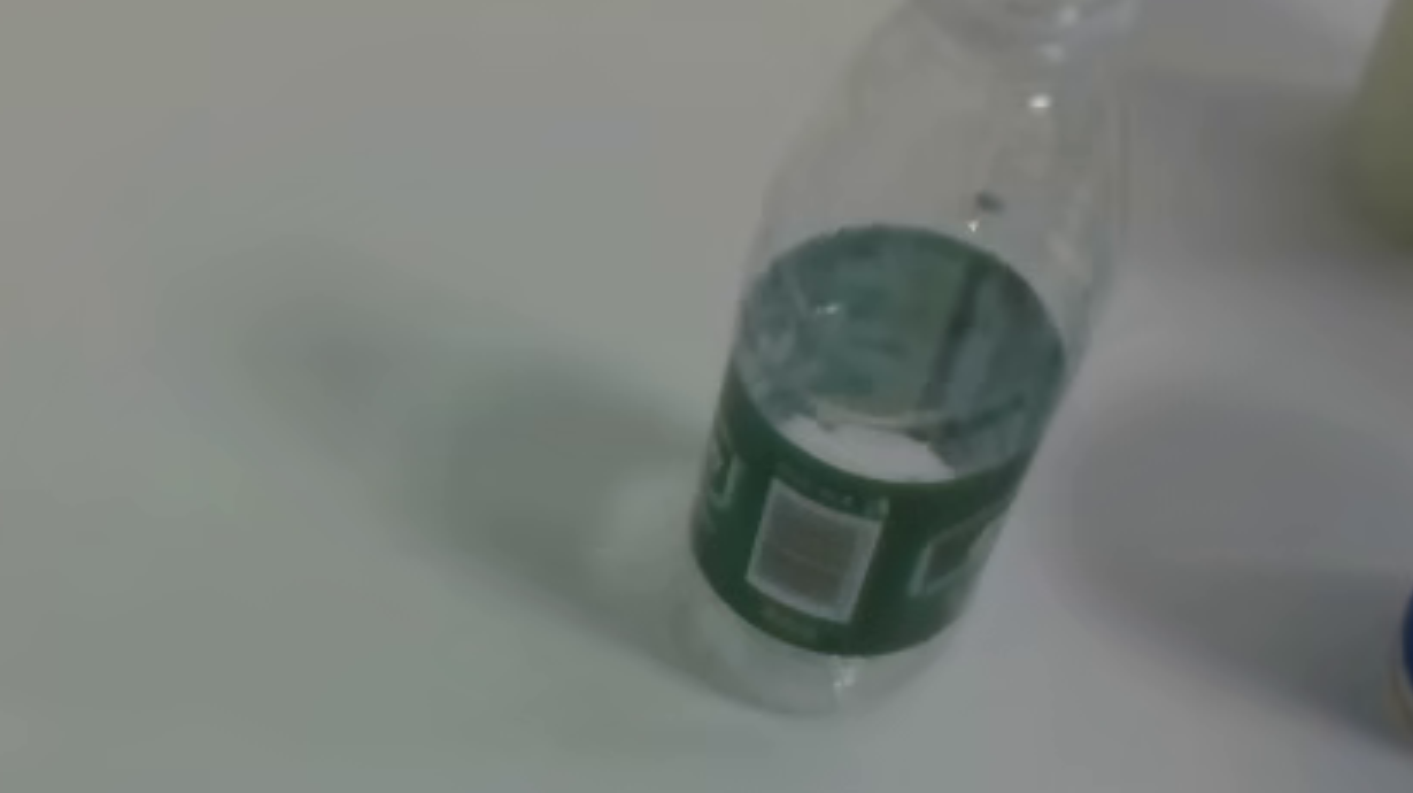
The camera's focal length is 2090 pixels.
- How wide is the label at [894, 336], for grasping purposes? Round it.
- 5 centimeters
